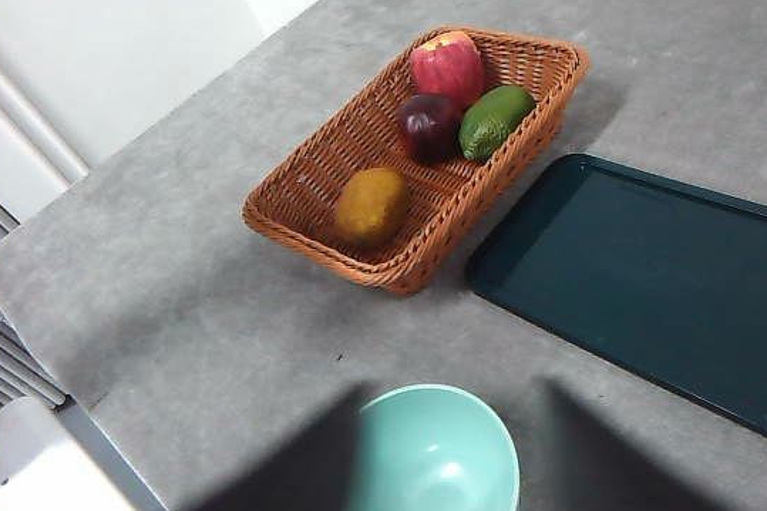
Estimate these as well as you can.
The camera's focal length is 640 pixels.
Would rotating the camera to the right push the fruit at (503, 107) further from the centre of view?
A: yes B: no
B
Suppose the arm on whichever side of the frame is closer handles the dark tray at (746, 306). Is that the left-side arm?
A: no B: yes
A
